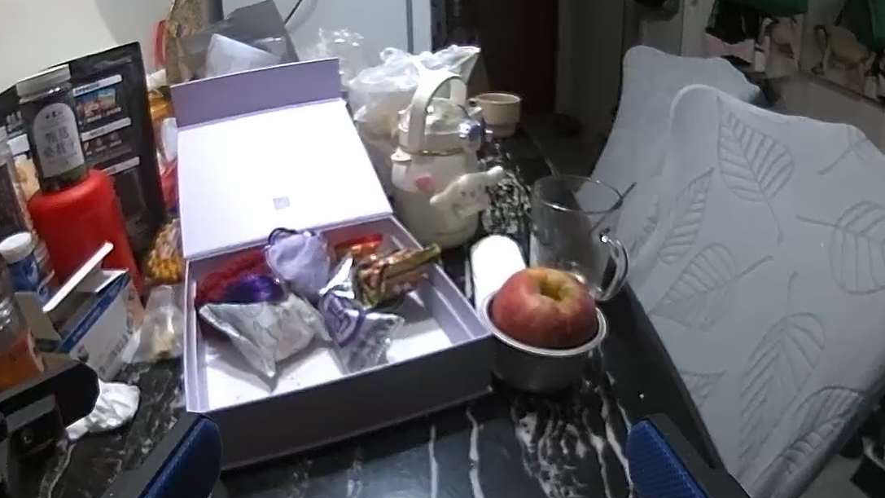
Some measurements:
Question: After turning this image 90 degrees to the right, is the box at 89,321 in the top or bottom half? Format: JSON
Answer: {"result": "top"}

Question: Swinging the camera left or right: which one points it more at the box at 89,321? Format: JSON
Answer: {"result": "left"}

